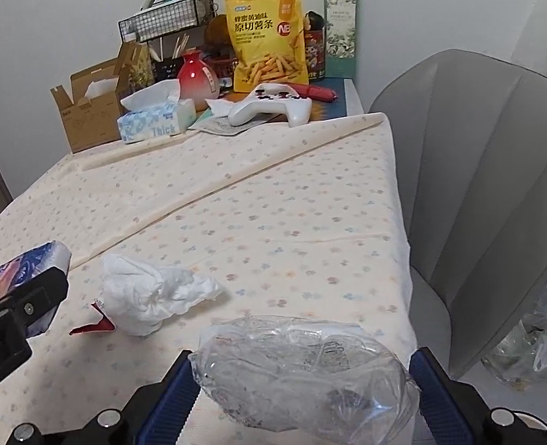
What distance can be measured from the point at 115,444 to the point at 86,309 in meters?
0.266

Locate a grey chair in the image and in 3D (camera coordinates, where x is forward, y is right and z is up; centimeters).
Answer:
(491, 197), at (45.6, 35.6, 5.2)

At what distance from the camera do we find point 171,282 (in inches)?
9.33

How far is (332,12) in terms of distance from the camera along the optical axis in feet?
2.506

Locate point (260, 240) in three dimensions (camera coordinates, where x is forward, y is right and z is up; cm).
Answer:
(32.7, -1.3, -1.8)

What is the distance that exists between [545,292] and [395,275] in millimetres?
984

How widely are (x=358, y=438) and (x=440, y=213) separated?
580mm

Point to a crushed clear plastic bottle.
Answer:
(304, 379)

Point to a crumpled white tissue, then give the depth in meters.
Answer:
(155, 294), 0.241 meters

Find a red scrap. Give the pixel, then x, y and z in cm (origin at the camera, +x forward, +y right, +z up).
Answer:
(103,325), at (25.4, -15.4, -8.6)

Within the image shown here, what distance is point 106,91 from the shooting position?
0.601m

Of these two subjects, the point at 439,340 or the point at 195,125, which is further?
the point at 195,125

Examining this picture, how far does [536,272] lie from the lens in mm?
314

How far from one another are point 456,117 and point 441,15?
520mm

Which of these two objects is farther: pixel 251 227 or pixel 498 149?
pixel 498 149

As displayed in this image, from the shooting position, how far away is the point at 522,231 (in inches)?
14.44

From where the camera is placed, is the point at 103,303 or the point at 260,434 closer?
the point at 260,434

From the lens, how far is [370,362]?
0.318ft

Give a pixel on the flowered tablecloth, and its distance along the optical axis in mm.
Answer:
[251,219], 357 mm

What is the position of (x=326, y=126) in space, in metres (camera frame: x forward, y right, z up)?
(0.482, 0.078, 0.148)

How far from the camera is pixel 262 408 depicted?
0.089 m

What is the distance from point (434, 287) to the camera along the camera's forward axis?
24.24 inches
